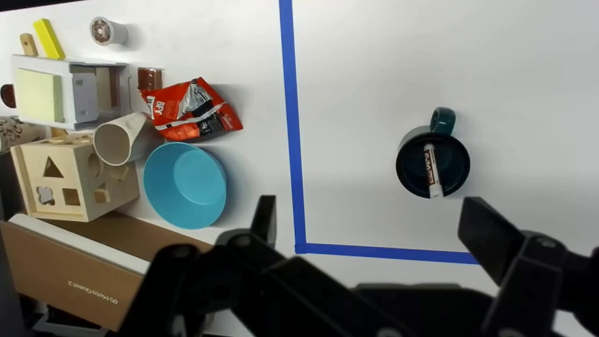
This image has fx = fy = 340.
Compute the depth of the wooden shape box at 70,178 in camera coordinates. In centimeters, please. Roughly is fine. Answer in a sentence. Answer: In this image, the depth of the wooden shape box at 70,178 is roughly 65 centimeters.
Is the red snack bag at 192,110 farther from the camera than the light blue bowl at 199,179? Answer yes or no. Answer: No.
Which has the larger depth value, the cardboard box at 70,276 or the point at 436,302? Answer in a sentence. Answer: Ranking the cardboard box at 70,276 and the point at 436,302 by depth, the farther comes out as the cardboard box at 70,276.
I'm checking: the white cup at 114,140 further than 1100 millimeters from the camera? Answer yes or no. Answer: No.
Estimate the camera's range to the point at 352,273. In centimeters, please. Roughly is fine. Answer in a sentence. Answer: The range from the camera to the point at 352,273 is 70 centimeters.
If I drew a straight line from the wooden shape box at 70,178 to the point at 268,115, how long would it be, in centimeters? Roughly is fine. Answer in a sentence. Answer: The segment joining the wooden shape box at 70,178 and the point at 268,115 has a length of 40 centimeters.
